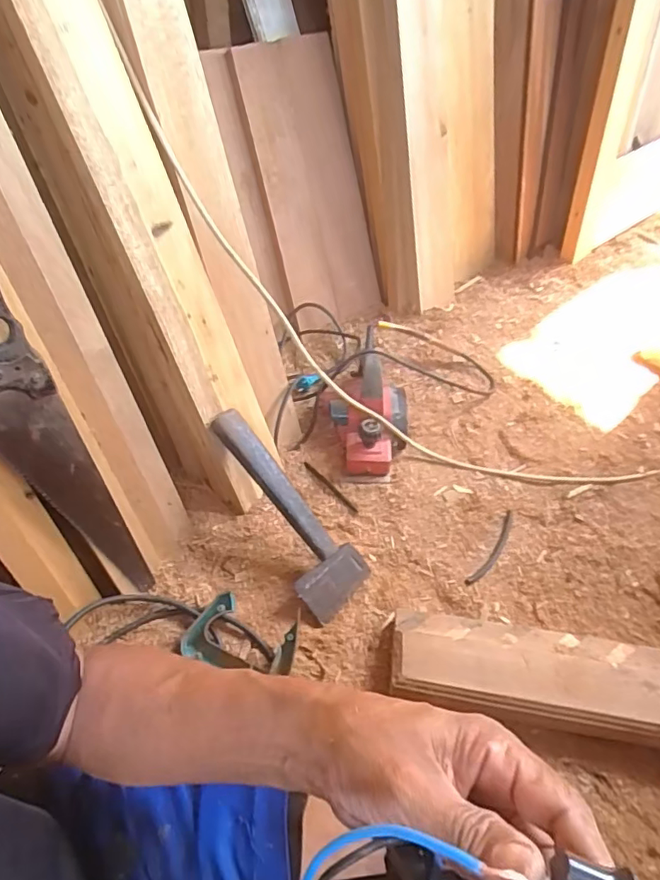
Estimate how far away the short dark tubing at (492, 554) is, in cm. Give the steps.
Edges: (513, 512), (468, 586)
Actual size ~ 13.7 cm
Size in the image = sqrt((513 - 468)**2 + (586 - 512)**2) = 87 px
Focal length ~ 550 px
Distance = focal length * actual size / size in the image = 550 * 13.7 / 87 = 86.6 cm
